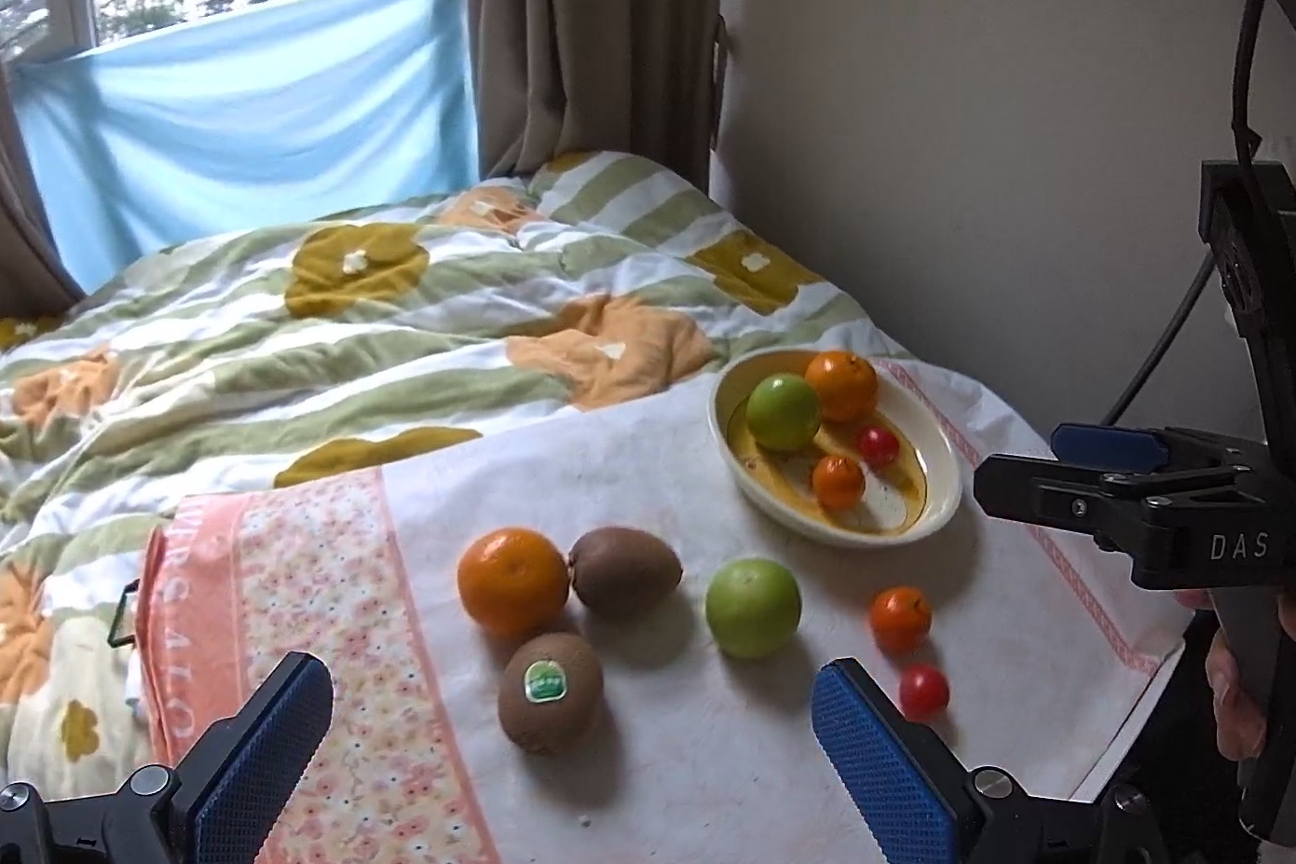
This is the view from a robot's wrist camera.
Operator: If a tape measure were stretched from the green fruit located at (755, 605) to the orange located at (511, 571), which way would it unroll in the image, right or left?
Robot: left
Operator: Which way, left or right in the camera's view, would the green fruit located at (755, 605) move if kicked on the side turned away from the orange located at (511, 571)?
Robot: left
